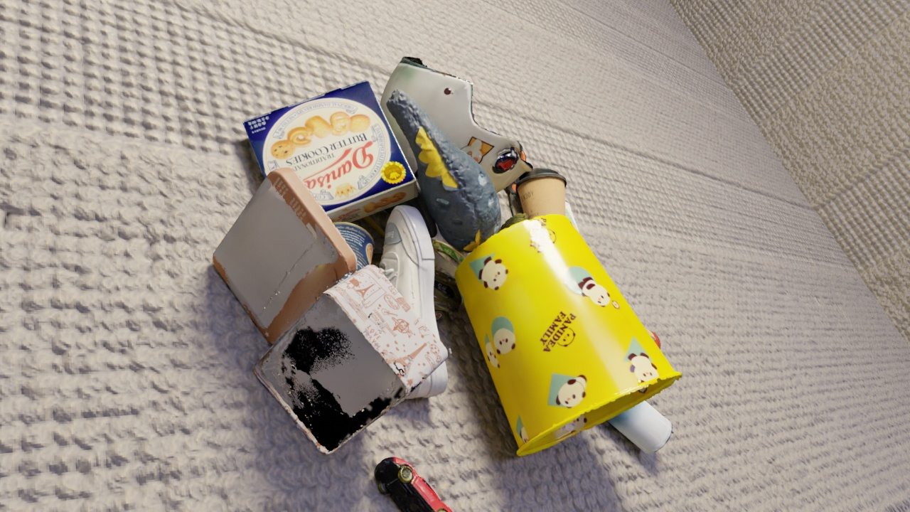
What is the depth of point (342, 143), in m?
0.845
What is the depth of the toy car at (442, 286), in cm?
89.9
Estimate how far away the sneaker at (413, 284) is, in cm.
80.7
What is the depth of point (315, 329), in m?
0.641
